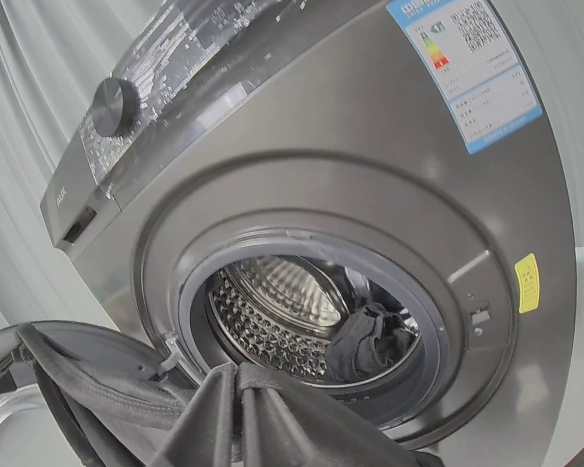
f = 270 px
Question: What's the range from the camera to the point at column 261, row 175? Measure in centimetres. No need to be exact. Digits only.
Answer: 21

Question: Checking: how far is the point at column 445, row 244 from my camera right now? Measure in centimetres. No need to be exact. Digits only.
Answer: 20

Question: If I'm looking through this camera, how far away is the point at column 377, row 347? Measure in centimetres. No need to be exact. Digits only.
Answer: 43

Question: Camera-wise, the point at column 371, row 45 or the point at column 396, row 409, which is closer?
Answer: point at column 371, row 45

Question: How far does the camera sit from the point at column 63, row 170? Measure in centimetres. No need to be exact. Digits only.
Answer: 27

